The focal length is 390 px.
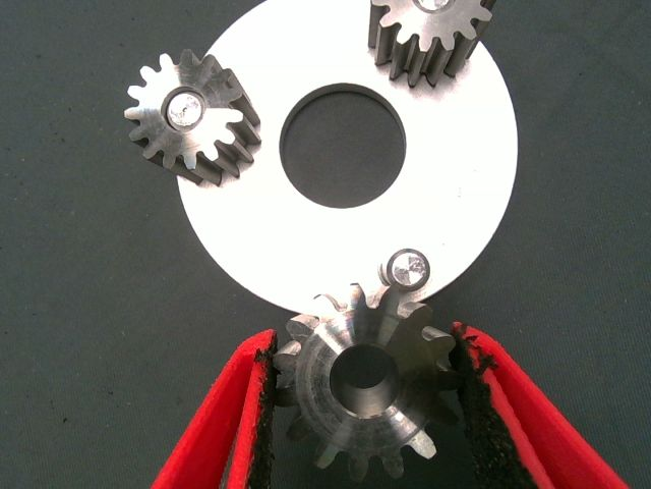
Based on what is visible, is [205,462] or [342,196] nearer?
[205,462]

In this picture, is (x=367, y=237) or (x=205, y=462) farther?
(x=367, y=237)

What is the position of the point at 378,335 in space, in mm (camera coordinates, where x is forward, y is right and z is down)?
(83, 10, 21)

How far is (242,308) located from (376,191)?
0.075 m

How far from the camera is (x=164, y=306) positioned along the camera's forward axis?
168mm

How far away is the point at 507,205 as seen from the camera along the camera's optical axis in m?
0.161

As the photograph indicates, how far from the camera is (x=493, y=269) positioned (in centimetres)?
16.0

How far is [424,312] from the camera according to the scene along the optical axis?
87 millimetres

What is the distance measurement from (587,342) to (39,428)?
23.7 cm

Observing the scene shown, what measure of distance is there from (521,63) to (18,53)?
224 mm

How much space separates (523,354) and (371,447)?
105 millimetres

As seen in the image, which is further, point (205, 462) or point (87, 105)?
point (87, 105)

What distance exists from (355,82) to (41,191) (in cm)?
14.7

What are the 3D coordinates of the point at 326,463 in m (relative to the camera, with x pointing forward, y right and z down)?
(0.083, -0.001, 0.048)

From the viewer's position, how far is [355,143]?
165mm

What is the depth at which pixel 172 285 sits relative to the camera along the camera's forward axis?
16.8 cm

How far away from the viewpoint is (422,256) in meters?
0.137

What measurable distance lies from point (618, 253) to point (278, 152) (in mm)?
146

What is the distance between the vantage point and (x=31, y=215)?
173mm

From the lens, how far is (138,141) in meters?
0.137

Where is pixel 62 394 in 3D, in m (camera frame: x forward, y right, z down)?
(0.170, -0.118, 0.068)
